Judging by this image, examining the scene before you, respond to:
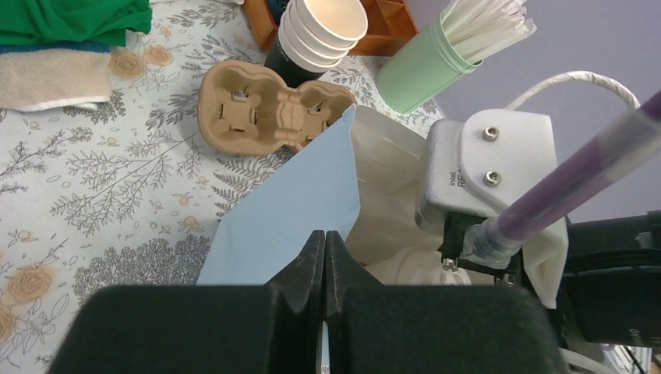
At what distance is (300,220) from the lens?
0.173 meters

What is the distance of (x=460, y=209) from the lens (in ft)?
0.369

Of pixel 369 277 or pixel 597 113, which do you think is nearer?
pixel 369 277

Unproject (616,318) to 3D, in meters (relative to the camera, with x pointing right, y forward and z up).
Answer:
(0.118, 0.138, -0.053)

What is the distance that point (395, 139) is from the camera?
18.2cm

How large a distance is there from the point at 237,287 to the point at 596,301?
0.546 ft

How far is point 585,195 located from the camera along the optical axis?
0.243ft

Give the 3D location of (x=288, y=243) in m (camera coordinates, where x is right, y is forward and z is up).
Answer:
(-0.023, 0.174, -0.027)

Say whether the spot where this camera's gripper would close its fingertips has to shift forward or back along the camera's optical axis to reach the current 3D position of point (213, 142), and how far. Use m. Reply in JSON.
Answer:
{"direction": "forward", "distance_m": 0.221}

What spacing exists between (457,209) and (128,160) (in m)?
0.362

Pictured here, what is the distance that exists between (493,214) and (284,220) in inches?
4.25

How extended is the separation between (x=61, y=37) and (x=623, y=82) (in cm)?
79.0

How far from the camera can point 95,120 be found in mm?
354

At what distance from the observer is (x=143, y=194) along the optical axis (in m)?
0.356

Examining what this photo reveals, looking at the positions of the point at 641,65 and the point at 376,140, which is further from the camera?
the point at 641,65

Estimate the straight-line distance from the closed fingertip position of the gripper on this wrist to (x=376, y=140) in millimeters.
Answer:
63

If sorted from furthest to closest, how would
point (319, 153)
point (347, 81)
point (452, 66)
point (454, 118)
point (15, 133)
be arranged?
1. point (454, 118)
2. point (347, 81)
3. point (452, 66)
4. point (15, 133)
5. point (319, 153)

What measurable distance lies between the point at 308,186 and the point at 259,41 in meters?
0.398

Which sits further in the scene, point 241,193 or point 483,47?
point 483,47

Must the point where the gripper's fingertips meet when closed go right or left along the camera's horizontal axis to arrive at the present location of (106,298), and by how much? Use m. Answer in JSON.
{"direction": "left", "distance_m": 0.021}

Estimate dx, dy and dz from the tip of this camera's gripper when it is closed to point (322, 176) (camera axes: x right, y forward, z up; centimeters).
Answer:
(-0.3, 1.7, 2.6)

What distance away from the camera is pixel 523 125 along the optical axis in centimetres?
12.3

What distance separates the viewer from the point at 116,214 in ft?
1.107

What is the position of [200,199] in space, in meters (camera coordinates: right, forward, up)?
(-0.152, 0.387, -0.011)

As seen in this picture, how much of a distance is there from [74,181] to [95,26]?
0.150m

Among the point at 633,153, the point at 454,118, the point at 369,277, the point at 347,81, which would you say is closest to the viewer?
the point at 633,153

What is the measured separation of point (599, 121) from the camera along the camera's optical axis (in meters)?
0.611
